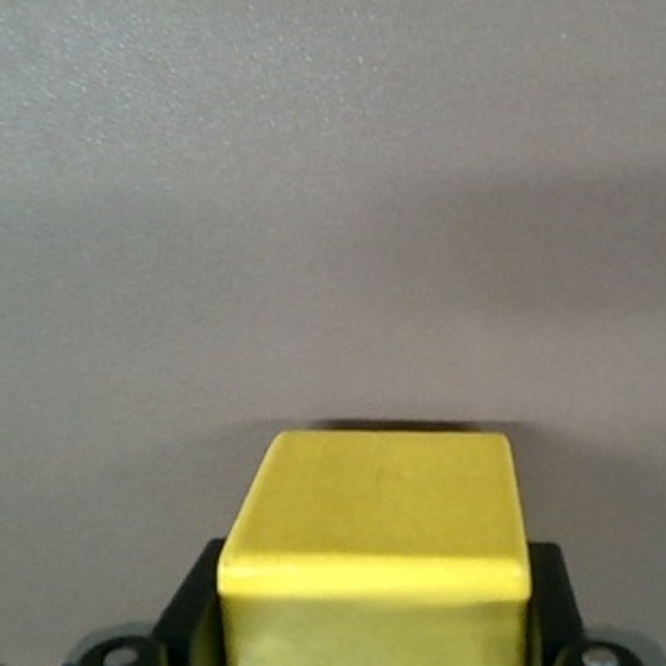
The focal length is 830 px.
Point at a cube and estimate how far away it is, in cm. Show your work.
Pixel: (377, 606)
Endpoints: (222, 614), (527, 614)
Span in the image = 527 - 222 = 305 px
Real span ≈ 4.8 cm
Distance from the camera = focal length × real span / span in the image = 830 × 4.8 / 305 = 13.1 cm
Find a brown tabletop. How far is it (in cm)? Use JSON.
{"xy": [439, 89], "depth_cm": 17.4}
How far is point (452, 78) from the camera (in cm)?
17.3
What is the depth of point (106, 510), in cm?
19.5
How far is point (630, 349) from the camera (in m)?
0.181
